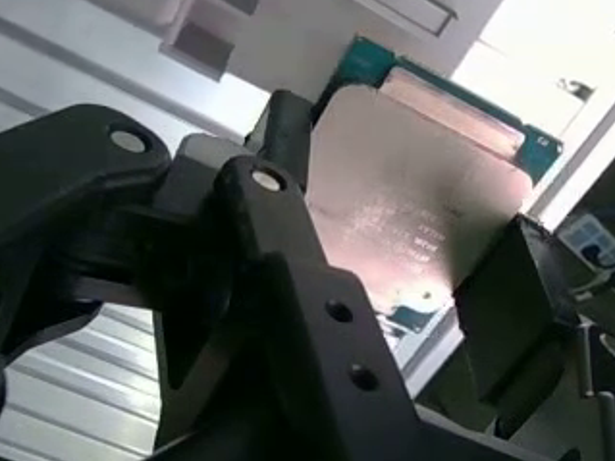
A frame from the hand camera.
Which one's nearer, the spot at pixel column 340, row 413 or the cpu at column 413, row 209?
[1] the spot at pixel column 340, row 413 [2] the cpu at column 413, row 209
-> [1]
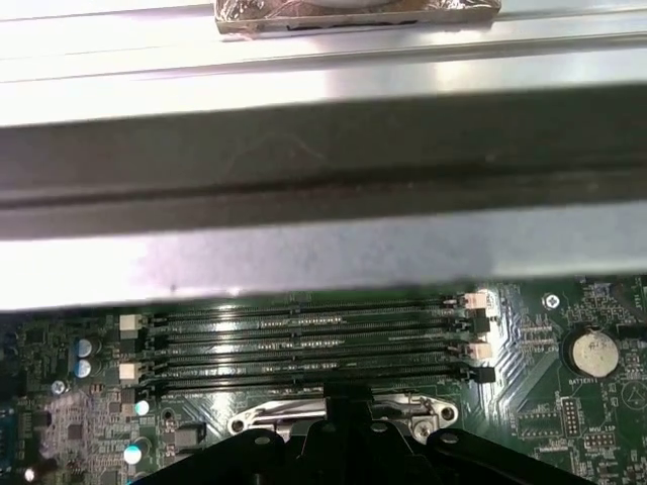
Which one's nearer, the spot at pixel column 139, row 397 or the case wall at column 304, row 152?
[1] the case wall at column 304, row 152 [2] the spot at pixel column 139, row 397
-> [1]
